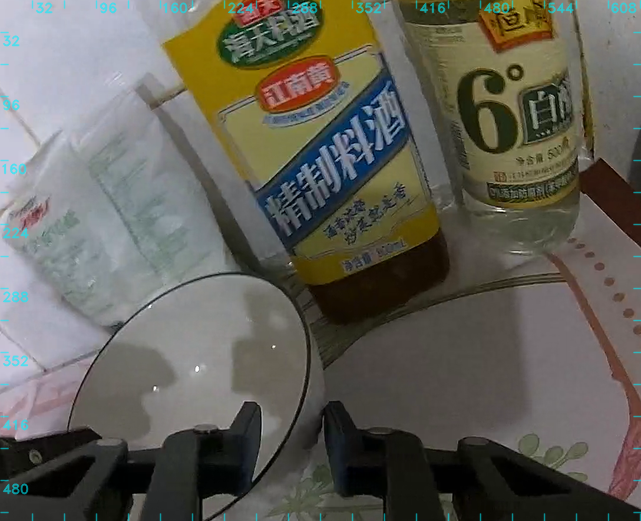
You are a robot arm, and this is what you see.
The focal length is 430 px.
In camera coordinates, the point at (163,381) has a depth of 18.6 cm.
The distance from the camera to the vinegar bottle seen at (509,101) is 16.3 cm.
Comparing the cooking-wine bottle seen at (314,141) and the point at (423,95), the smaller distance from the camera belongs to the cooking-wine bottle seen at (314,141).
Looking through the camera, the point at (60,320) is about 29.4 cm away.
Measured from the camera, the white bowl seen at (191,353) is 19.0 cm away.
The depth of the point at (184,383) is 18.8 cm.
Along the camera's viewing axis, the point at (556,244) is 21.1 cm out.
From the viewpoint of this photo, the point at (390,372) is 20.0 cm away.
